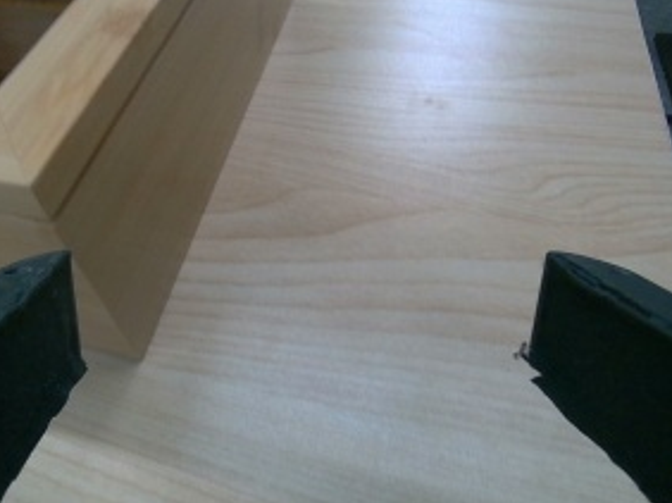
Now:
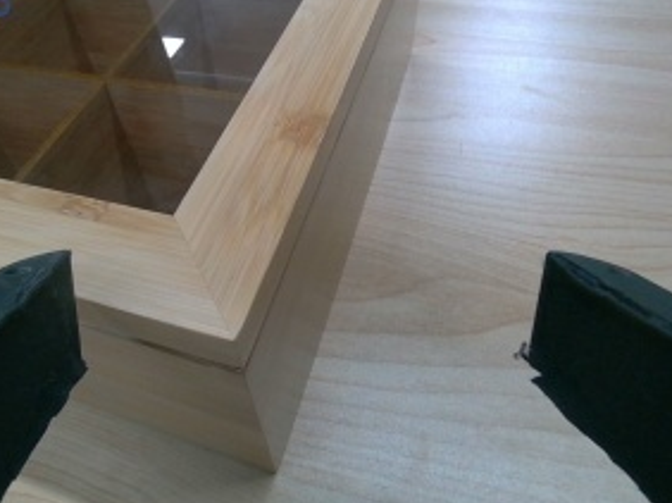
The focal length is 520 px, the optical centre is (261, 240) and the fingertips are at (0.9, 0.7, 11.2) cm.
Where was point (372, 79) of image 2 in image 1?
out of view
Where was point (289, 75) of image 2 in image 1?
out of view
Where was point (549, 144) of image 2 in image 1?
[425, 71]
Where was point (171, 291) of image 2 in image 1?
out of view
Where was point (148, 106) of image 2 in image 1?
[3, 22]
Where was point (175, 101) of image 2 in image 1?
[29, 15]
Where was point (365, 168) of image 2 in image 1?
[232, 91]
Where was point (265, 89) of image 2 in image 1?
out of view
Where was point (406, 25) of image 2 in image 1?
out of view
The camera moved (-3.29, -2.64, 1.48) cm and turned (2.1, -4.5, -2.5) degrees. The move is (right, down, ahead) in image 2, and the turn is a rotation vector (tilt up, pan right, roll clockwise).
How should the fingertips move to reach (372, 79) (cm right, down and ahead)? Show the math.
Match in image 1: out of view, so can't triangulate
Depth ≈ 17.2 cm
Right of the camera = (x - centre x) * depth / focal length = (372 - 261) * 17.2 / 520 = 3.7 cm
Down from the camera = (y - centre y) * depth / focal length = (79 - 240) * 17.2 / 520 = -5.3 cm
Offset = (right, down, depth) - fingertips = (3.7, -5.3, 17.2) - (0.9, 0.7, 11.2) = (2.8, -6.0, 6.0) cm
Between the fingers? no
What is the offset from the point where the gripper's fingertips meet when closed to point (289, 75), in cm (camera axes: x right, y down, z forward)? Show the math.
Match in image 1: out of view, so can't triangulate
Depth ≈ 13.7 cm
Right of the camera = (x - centre x) * depth / focal length = (289 - 261) * 13.7 / 520 = 0.7 cm
Down from the camera = (y - centre y) * depth / focal length = (75 - 240) * 13.7 / 520 = -4.3 cm
Offset = (right, down, depth) - fingertips = (0.7, -4.3, 13.7) - (0.9, 0.7, 11.2) = (-0.2, -5.0, 2.5) cm
Between the fingers? no
